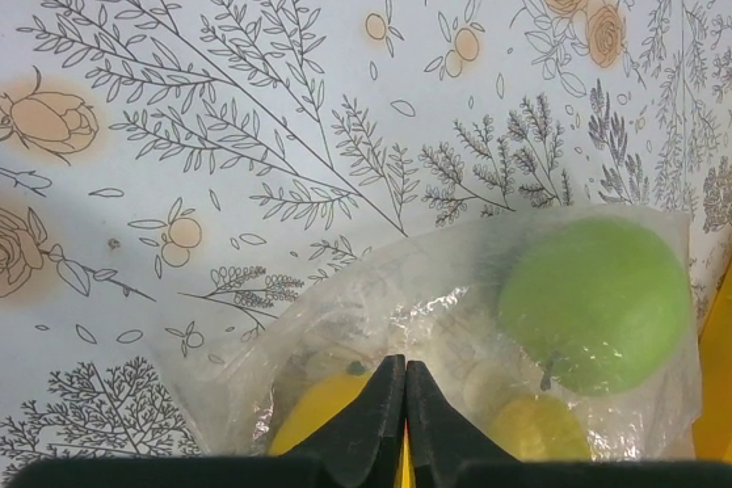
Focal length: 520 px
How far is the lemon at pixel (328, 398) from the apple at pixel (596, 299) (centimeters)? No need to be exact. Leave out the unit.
11

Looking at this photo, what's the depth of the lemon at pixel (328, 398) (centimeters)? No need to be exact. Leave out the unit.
18

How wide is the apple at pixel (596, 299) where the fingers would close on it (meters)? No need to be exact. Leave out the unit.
0.07

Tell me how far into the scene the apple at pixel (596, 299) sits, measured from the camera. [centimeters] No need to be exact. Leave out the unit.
20

